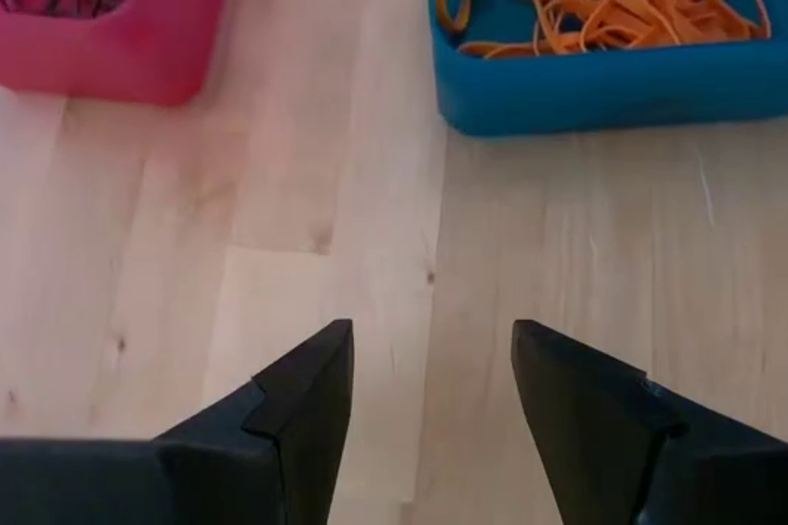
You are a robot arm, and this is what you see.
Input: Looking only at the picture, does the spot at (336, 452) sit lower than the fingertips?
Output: Yes
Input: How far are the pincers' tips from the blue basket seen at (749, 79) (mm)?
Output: 167 mm
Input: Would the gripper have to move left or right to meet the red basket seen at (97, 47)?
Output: Left
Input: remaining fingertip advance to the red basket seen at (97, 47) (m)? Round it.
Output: 0.10 m
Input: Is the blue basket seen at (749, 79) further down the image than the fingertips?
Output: No
